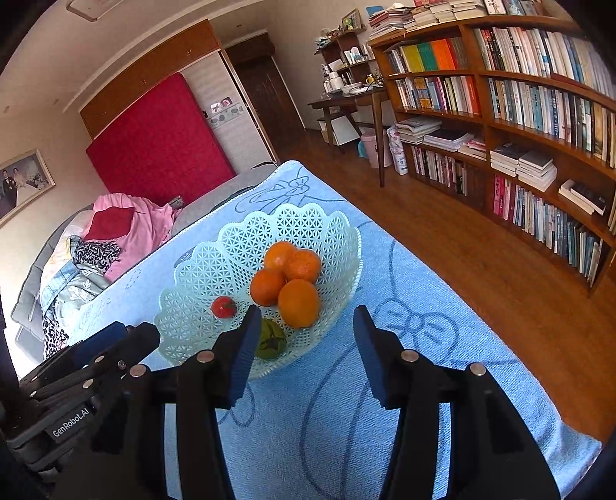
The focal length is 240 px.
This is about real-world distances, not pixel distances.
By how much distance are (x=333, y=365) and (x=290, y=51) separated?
177.99 inches

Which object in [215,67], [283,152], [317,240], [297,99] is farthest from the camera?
[297,99]

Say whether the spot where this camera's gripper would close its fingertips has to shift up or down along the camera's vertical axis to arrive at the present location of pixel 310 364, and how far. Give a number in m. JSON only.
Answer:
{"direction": "down", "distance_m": 0.055}

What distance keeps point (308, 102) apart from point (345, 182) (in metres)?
2.723

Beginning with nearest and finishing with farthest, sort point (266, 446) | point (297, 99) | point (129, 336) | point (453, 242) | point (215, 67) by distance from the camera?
1. point (129, 336)
2. point (266, 446)
3. point (453, 242)
4. point (215, 67)
5. point (297, 99)

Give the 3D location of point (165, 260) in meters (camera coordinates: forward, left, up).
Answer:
(0.454, 0.306, -0.019)

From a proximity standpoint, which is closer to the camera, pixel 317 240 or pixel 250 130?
pixel 317 240

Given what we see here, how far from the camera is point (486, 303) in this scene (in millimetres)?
771

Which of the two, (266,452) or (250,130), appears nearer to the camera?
(266,452)

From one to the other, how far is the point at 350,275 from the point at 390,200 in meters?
1.562

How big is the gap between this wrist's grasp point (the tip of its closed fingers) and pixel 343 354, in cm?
7.1

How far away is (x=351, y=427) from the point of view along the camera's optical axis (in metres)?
0.127

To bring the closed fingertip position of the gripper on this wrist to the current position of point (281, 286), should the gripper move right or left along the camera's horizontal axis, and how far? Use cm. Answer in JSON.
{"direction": "left", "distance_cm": 2.3}

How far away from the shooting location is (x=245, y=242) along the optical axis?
0.979ft

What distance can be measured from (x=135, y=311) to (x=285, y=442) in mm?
375

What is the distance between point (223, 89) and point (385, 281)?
354.9cm

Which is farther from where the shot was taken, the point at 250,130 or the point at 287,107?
the point at 287,107

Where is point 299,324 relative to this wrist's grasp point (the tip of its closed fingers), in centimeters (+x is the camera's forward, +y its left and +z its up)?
(6.3, 0.6, -2.4)

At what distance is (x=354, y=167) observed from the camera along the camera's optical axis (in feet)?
7.424

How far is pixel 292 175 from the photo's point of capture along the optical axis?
1.598 ft

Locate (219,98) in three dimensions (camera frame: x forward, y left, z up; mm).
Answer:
(2657, 1206, 2160)

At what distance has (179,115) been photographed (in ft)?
7.602

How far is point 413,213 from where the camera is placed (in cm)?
138.4

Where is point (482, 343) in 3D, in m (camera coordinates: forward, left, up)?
(0.133, -0.135, -0.069)

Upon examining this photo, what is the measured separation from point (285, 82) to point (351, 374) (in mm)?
5648

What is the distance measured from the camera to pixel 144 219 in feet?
5.451

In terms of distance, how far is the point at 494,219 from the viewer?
103.9 cm
